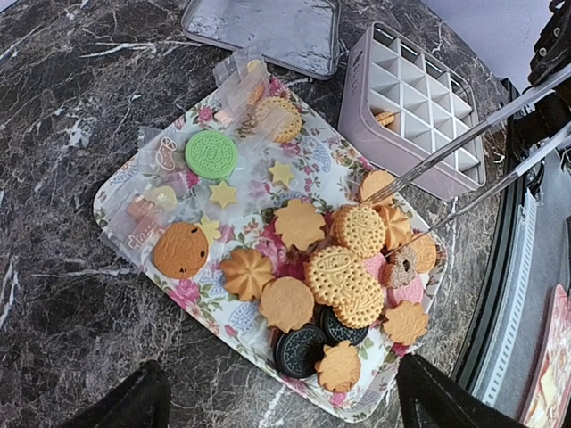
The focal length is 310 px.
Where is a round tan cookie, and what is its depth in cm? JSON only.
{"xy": [286, 303], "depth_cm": 22.2}
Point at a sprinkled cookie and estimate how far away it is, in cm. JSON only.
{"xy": [181, 250], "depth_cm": 21.8}
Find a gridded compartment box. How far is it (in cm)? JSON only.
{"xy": [393, 76], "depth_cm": 30.0}
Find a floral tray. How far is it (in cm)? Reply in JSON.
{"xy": [327, 167], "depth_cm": 29.2}
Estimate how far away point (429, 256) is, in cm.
29.7
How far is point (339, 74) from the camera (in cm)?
34.2
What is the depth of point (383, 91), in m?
0.313
